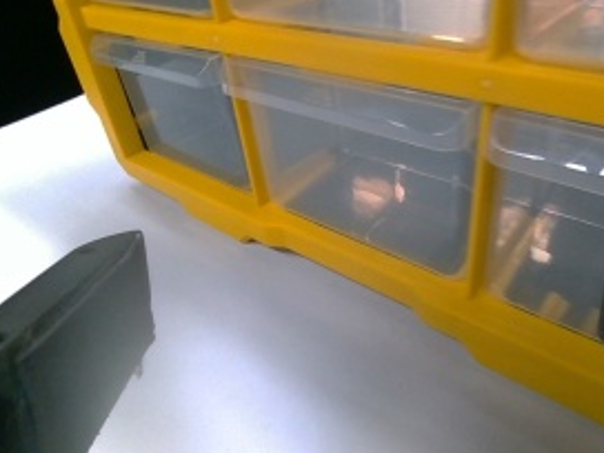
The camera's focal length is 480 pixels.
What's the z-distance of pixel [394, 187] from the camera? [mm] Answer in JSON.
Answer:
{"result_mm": 195}
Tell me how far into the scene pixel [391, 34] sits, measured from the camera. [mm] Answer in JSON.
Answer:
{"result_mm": 154}
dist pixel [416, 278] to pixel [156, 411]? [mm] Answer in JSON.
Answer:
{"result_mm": 119}
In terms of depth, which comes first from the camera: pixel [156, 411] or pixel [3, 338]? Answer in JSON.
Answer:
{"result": "pixel [3, 338]"}
